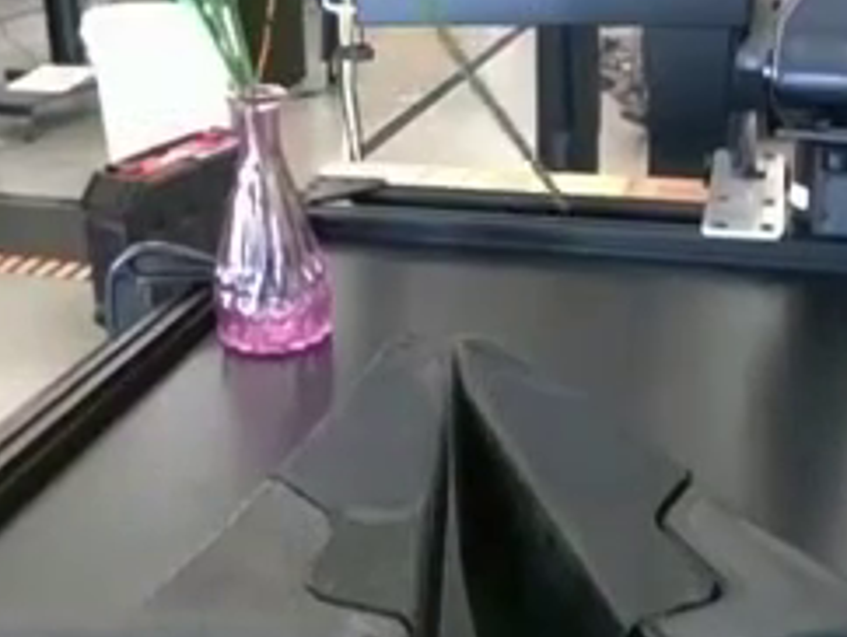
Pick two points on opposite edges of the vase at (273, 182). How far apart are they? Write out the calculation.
True span ≈ 14.8 cm
Opposite edges: (273, 89), (273, 355)
Span in pixels = 355 - 89 = 266 px
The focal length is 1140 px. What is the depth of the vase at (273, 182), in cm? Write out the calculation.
Depth = focal length * true span / span in pixels = 1140 * 14.8 / 266 = 63.4 cm
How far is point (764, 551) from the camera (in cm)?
6.5
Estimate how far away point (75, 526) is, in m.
0.495
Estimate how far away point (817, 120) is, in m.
0.690
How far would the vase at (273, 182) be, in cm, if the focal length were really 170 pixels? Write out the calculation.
Depth = focal length * true span / span in pixels = 170 * 14.8 / 266 = 9.5 cm
